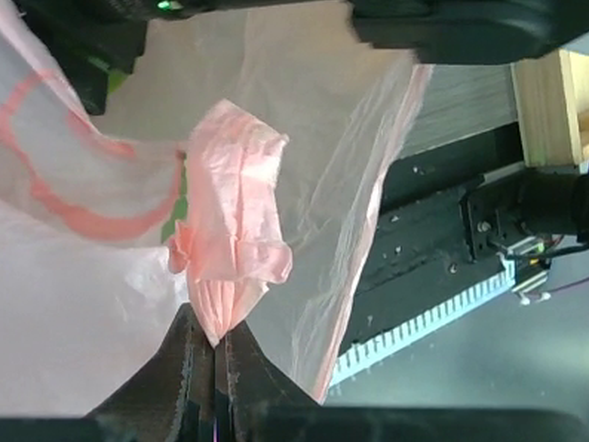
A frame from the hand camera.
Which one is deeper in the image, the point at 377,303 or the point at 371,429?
Out of the point at 371,429 and the point at 377,303, the one further from the camera is the point at 377,303.

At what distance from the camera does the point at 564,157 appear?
In camera coordinates, the point at 564,157 has a depth of 62.5 cm.

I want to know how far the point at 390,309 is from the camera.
The point at 390,309 is at a depth of 54.2 cm.

